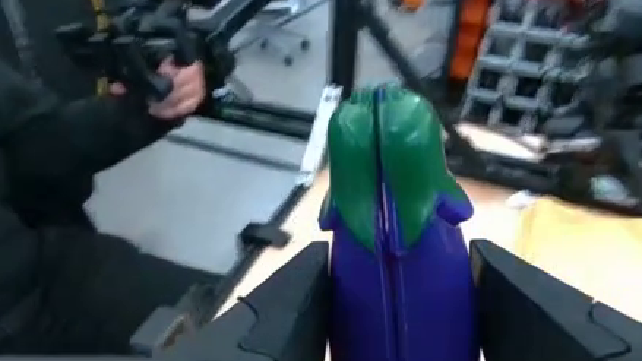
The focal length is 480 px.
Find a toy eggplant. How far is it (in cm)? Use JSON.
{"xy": [398, 205], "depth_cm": 8.2}
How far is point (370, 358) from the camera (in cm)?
8.2
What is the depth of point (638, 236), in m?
0.578
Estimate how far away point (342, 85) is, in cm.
68.6
